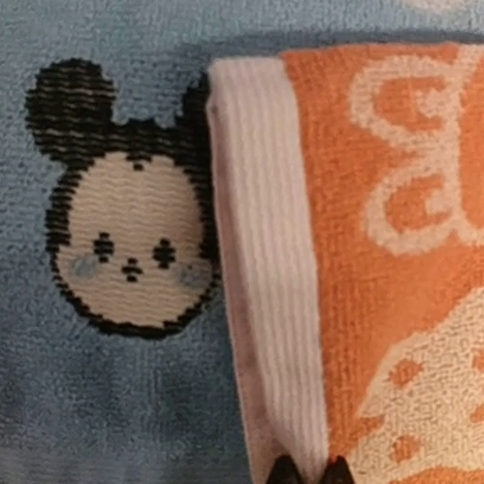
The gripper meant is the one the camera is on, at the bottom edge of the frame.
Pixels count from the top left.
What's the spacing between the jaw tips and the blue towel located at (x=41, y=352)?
2.5 inches
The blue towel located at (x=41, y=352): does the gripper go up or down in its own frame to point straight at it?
up
